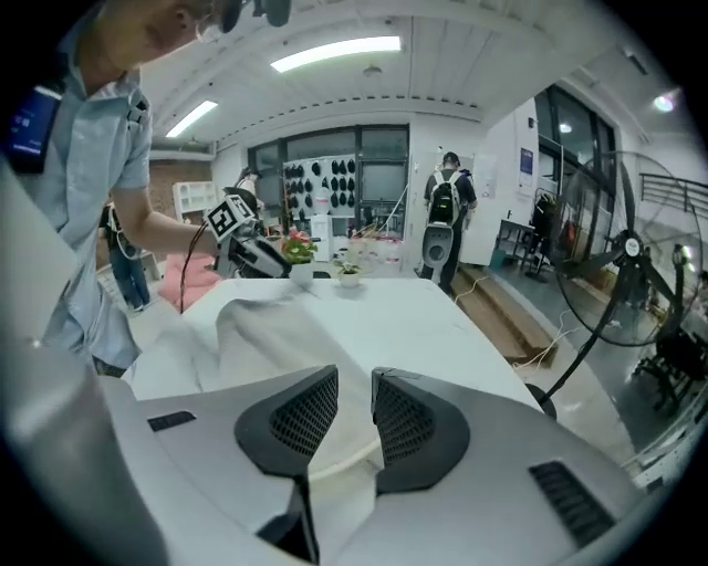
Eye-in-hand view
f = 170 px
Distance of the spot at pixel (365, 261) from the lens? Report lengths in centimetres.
285.8 centimetres, roughly.
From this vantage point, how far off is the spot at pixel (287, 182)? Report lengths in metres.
It's roughly 3.115 metres from the lens.
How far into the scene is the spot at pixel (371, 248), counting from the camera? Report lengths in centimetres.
Somewhere near 275.2 centimetres.
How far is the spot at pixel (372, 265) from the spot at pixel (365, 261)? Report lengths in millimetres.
Approximately 160 millimetres.
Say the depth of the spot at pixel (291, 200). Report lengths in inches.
129.1 inches from the camera.
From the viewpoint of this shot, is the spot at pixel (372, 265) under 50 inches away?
No.
